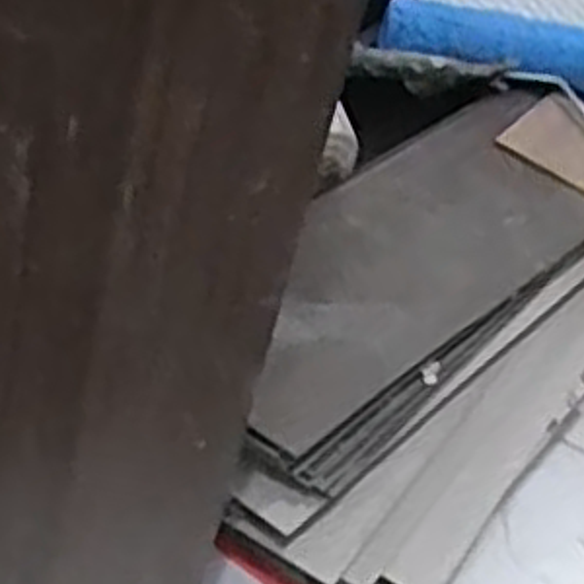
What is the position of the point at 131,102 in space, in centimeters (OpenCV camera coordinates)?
(-5.7, -6.8, 42.2)

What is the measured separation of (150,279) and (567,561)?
0.691m

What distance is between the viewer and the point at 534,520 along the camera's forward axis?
3.617 ft

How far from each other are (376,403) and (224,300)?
9.77 inches

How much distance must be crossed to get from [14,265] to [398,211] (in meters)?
0.558

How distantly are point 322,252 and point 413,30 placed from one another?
0.347 m

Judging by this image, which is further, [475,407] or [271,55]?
[475,407]

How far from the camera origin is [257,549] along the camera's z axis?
725 mm

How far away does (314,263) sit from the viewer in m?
0.851

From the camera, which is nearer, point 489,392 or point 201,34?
point 201,34

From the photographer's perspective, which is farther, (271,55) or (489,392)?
(489,392)

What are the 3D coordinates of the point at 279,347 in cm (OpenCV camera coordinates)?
(-0.9, 3.3, 74.5)

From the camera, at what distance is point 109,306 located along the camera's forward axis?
47.9 centimetres

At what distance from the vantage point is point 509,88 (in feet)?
3.747

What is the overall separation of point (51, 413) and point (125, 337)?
0.043 metres

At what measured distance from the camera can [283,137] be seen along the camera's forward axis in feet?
1.608

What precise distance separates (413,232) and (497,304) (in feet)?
0.345

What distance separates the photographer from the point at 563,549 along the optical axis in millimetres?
1085

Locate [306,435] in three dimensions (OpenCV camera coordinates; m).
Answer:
(0.007, 0.082, 0.706)

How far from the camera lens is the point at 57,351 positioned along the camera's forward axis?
0.470m

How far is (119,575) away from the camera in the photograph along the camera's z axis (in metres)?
0.578
